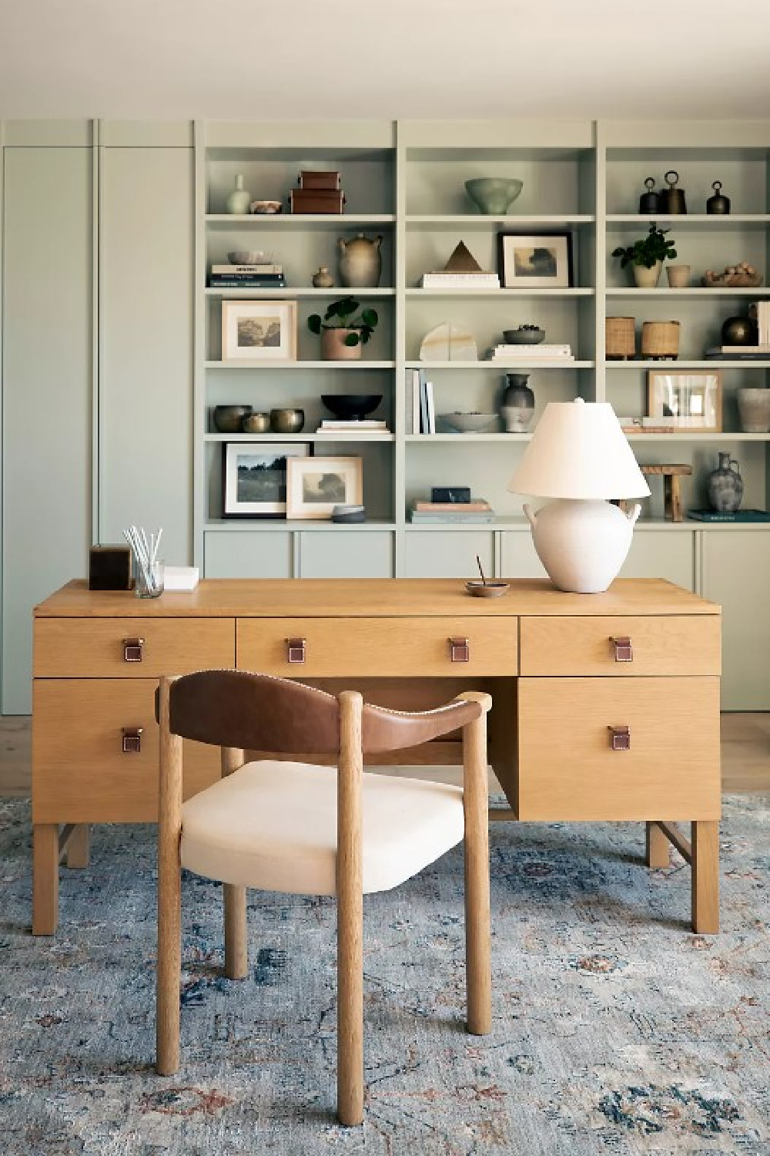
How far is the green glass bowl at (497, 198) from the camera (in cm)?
550.0
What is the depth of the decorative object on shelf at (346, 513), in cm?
553.9
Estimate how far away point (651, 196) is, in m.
5.55
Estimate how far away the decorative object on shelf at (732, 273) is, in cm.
559.0
